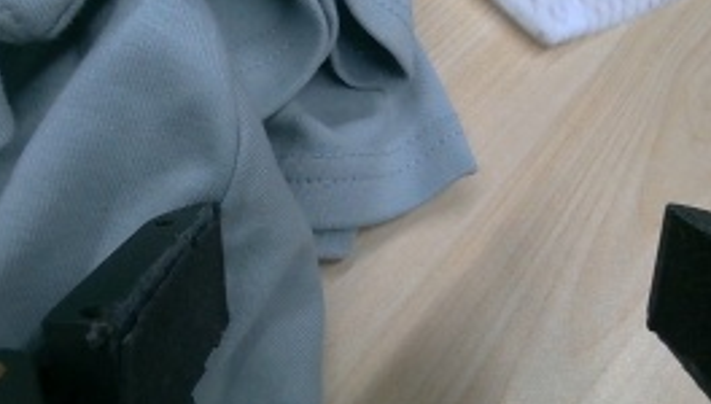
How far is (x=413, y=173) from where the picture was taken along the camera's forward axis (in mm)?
147

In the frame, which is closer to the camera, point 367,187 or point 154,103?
point 154,103

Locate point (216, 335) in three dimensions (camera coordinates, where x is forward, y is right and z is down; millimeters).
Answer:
(88, -20, 20)

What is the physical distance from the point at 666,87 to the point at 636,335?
8.2 centimetres

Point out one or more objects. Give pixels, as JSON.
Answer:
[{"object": "shirt", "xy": [20, 149]}]

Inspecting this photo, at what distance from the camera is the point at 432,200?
15.0cm

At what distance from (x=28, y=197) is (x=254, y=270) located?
3.4 centimetres

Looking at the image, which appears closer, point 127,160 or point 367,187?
point 127,160

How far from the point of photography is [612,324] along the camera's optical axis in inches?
5.53

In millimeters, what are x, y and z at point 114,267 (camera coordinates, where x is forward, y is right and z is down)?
(72, -29, 8)

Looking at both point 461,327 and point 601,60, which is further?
point 601,60

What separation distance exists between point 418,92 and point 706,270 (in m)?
0.085

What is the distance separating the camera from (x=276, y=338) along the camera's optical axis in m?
0.101

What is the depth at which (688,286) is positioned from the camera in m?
0.086

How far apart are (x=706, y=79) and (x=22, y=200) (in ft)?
0.622

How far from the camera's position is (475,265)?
0.143 metres

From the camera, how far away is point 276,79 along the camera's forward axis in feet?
0.352

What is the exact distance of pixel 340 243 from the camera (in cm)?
13.8
